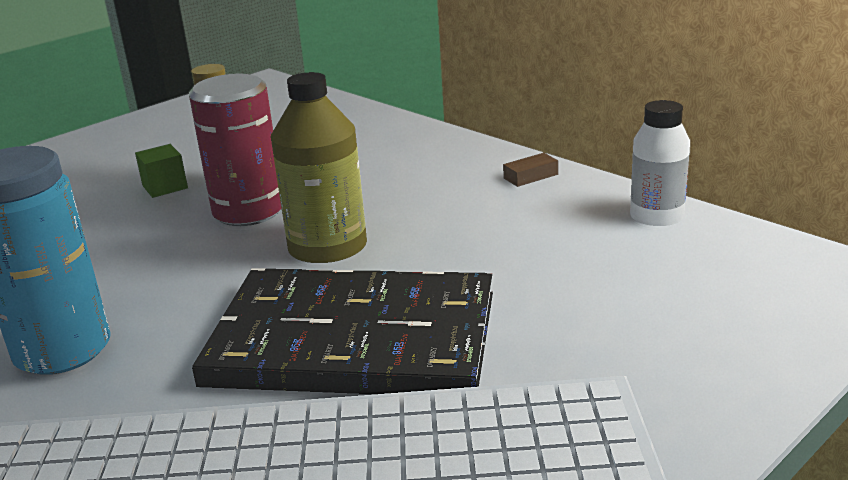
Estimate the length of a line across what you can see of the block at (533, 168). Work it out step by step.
Real size: about 5.4 cm
Edge pixels: (503, 177), (558, 161)
Size in pixels = sqrt((558 - 503)^2 + (177 - 161)^2) = 57 px
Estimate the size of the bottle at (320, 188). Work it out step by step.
Real size: about 15.2 cm
Edge pixels: (304, 73), (331, 261)
Size in pixels = sqrt((331 - 304)^2 + (261 - 73)^2) = 190 px
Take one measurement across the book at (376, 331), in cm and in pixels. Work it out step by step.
Real size: about 19.0 cm
Edge pixels: (214, 329), (486, 334)
Size in pixels = sqrt((486 - 214)^2 + (334 - 329)^2) = 272 px
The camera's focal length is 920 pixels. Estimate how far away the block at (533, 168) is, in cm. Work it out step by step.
Depth = focal length * real size / size in pixels = 920 * 5.4 / 57 = 87.2 cm
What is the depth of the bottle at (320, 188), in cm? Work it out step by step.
Depth = focal length * real size / size in pixels = 920 * 15.2 / 190 = 73.6 cm
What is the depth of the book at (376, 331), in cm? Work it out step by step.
Depth = focal length * real size / size in pixels = 920 * 19.0 / 272 = 64.3 cm
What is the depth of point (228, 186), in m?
0.798
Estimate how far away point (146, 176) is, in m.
0.880
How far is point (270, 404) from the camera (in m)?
0.570
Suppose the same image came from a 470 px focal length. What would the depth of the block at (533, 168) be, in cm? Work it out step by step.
Depth = focal length * real size / size in pixels = 470 * 5.4 / 57 = 44.5 cm
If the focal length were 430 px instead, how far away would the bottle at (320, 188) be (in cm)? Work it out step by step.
Depth = focal length * real size / size in pixels = 430 * 15.2 / 190 = 34.4 cm
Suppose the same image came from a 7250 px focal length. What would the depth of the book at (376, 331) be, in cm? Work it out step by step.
Depth = focal length * real size / size in pixels = 7250 * 19.0 / 272 = 506.4 cm
